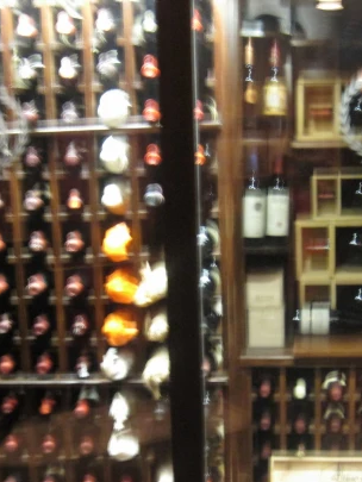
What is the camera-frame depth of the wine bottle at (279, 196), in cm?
203.3
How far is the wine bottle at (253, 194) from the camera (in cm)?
202.7
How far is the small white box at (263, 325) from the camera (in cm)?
207.6
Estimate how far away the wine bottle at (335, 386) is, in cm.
205.9
